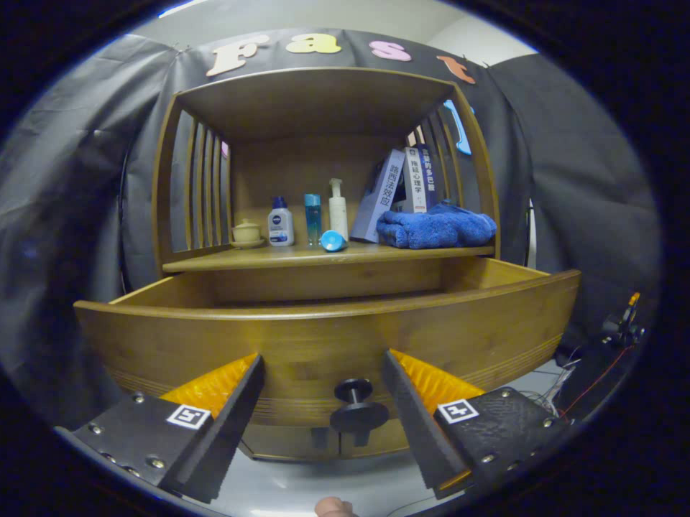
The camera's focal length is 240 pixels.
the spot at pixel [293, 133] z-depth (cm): 56.5
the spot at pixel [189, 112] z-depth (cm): 30.9
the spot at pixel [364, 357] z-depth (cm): 14.5
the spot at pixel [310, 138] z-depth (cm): 60.8
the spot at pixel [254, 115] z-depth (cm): 41.7
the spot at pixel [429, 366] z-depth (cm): 11.7
